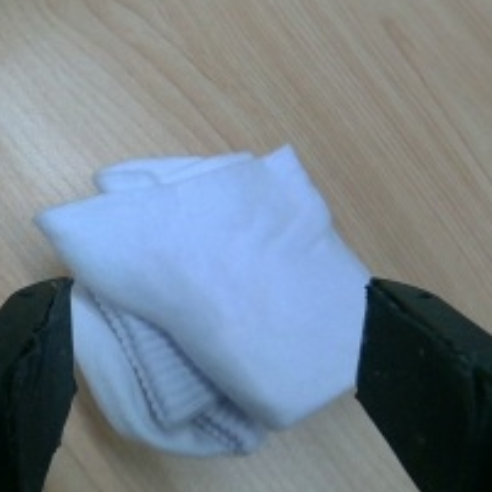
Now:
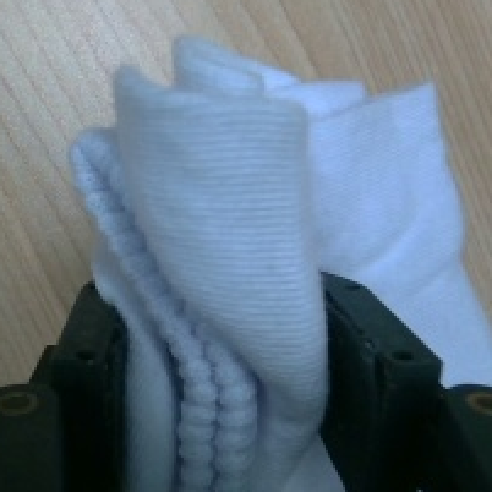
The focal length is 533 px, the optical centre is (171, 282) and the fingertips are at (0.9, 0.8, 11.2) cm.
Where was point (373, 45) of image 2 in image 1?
[266, 133]
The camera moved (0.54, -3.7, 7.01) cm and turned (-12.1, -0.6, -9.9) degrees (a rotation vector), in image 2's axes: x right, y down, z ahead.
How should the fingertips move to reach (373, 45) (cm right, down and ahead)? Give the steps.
Match in image 1: (266, 133)
Lens distortion: small
Corrected for the turn = (266, 133) rotated by (12.1, 0.6, 9.9) degrees = (317, 24)
Disparity in x = 317 - 373 = -56 px
Pixels from centre = 317 - 171 = 146 px
Depth = (focal length * move right - pixels from centre * move ahead) / disparity = (533 * 0.54 - 146 * 7.01) / (-56) = (287.82 - 1023.46) / (-56) = -735.64 / (-56) = 13.1 cm
Right of the camera = (x - centre x) * depth / focal length = (373 - 171) * 13.1 / 533 = 5.0 cm
Down from the camera = (y - centre y) * depth / focal length = (45 - 282) * 13.1 / 533 = -5.8 cm
From the fingertips = (right, down, depth) - fingertips = (5.0, -5.8, 13.1) - (0.9, 0.8, 11.2) = (4.1, -6.6, 1.9) cm
Is that point where the fingertips would close? no
